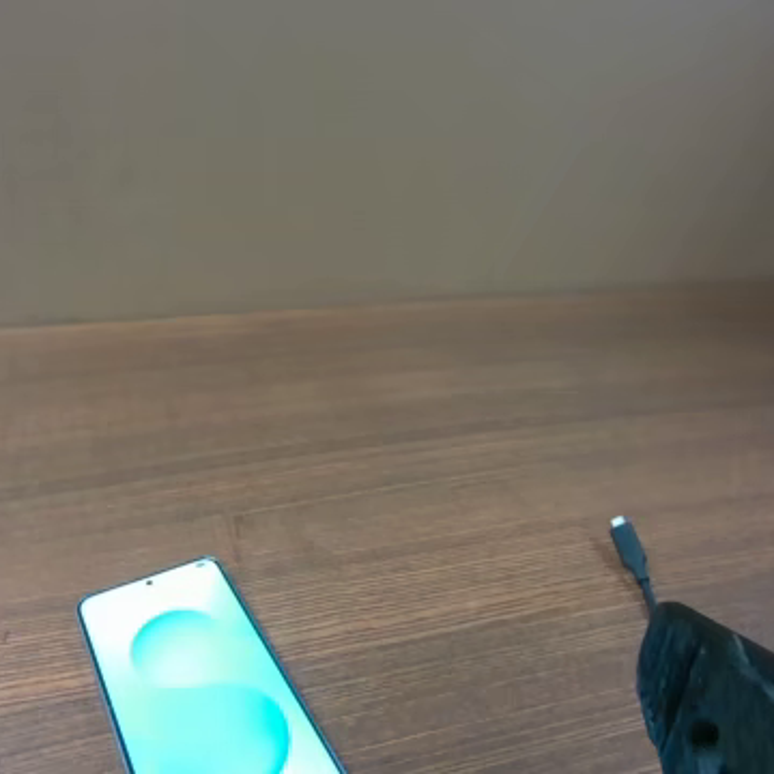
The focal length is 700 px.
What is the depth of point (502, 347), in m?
0.60
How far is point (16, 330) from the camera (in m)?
0.59
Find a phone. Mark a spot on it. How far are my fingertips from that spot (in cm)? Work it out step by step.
Where the fingertips would meet: pixel (308, 634), depth: about 9.5 cm
Phone: pixel (207, 708), depth: about 27.4 cm
Ahead = object depth - fingertip depth = 27.4 - 9.5 = 17.9 cm
Right of the fingertips: about -4.2 cm
Down from the fingertips: about 9.3 cm
Distance = sqrt(ahead^2 + right^2 + down^2) = sqrt(17.9^2 + (-4.2)^2 + 9.3^2) = 20.6 cm
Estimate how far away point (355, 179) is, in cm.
60.9
